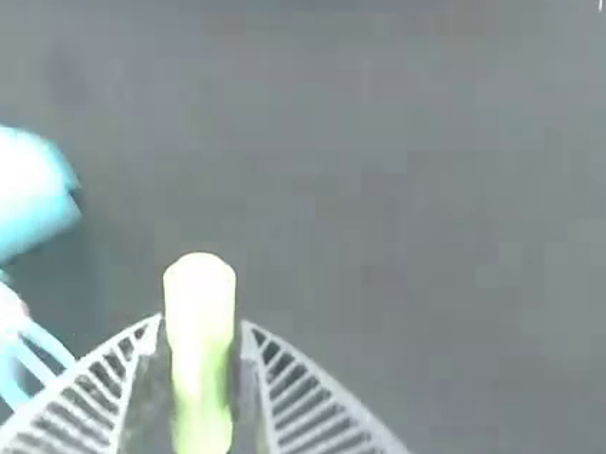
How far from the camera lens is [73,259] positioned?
12.88 inches

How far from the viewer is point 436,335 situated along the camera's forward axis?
13.42 inches

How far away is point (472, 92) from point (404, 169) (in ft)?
0.218

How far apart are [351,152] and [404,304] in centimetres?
9.0

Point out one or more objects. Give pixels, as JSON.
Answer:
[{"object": "green marker", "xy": [198, 357]}]

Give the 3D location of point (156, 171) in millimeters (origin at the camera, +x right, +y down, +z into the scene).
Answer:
(-80, -31, 351)

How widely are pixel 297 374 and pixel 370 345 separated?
0.748 feet

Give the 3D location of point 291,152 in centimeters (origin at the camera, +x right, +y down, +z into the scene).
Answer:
(-0.6, -4.2, 36.5)

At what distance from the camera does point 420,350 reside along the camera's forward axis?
13.27 inches

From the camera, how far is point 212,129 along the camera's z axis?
1.194ft

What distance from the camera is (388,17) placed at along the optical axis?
40.5cm

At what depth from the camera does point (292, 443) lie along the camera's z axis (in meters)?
0.096

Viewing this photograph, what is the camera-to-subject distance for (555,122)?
15.47 inches

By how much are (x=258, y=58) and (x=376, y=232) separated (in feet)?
0.410

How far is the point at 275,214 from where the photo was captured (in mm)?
351
